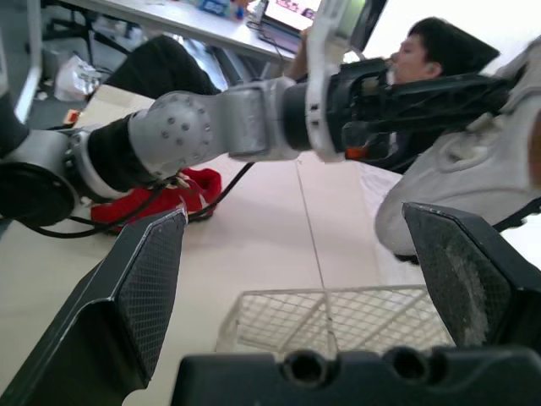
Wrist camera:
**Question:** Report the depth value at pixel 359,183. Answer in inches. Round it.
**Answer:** Depth: 28 in.

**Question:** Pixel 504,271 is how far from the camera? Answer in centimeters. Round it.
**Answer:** Estimated at 6 cm.

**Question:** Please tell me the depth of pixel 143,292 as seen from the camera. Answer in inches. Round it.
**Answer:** Approximately 3 in.

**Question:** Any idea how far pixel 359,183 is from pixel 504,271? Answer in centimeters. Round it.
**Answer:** Around 66 cm.

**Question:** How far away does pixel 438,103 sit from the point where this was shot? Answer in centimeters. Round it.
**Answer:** It's about 18 cm away.

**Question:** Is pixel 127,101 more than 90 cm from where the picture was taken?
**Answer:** No

